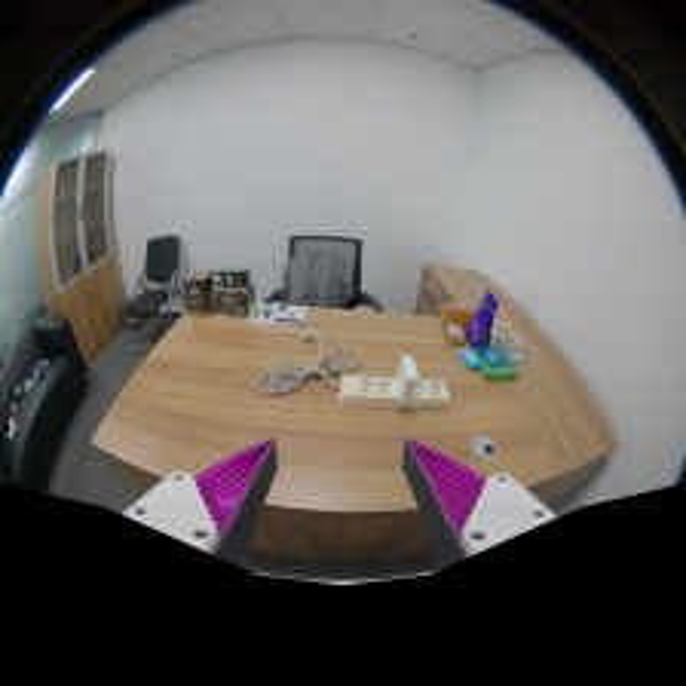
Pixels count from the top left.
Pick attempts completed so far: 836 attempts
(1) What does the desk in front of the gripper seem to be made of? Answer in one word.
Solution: Wood
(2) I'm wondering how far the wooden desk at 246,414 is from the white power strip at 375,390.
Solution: Roughly 1.0 feet.
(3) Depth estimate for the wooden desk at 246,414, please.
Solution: Roughly 1.8 feet.
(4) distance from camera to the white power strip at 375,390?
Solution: Looks like 2.0 feet.
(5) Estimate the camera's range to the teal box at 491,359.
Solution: 2.5 feet, roughly.
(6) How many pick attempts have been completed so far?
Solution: 836 attempts
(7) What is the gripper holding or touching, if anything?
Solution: The gripper is open and isn't holding or touching anything.
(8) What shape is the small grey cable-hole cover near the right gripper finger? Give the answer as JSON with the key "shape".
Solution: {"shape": "round"}
